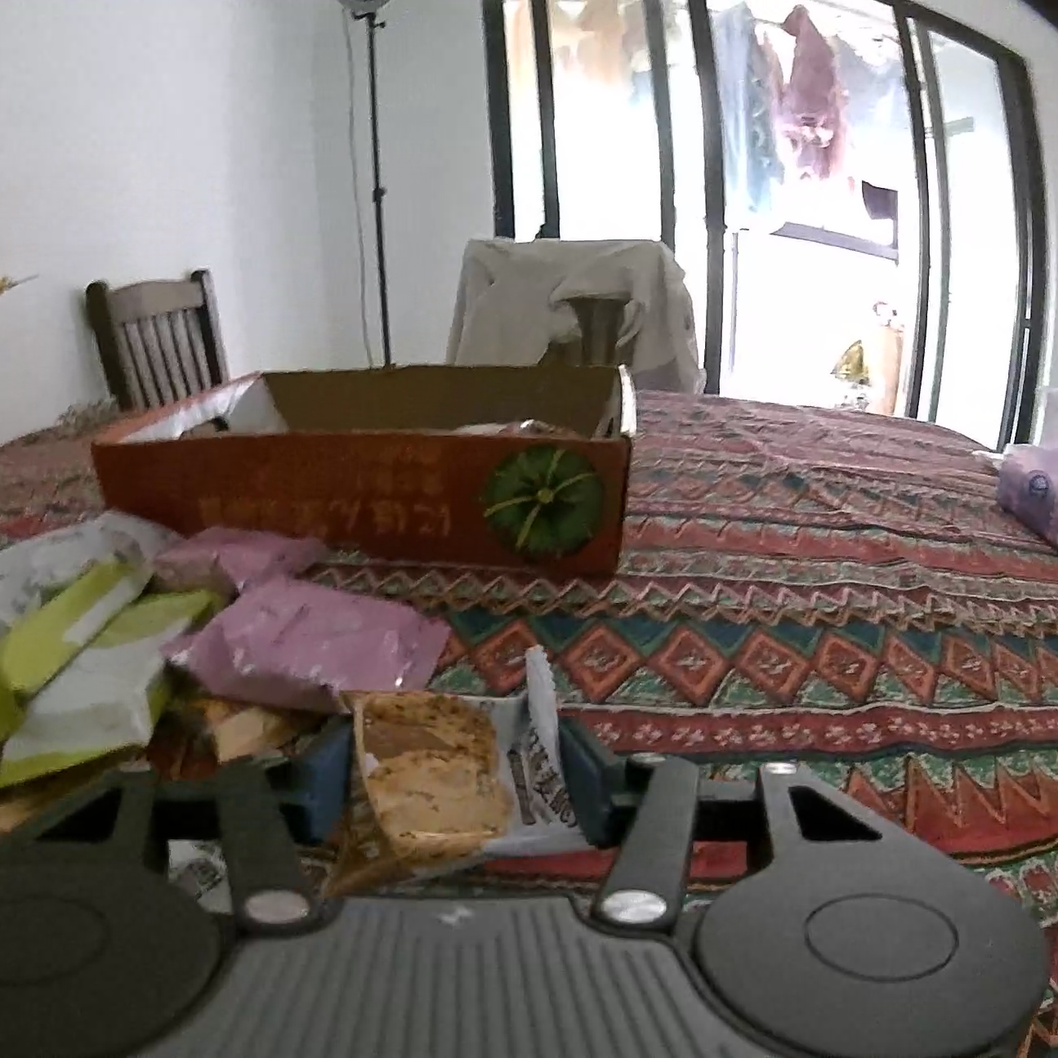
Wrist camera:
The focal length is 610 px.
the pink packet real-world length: 8.7cm.
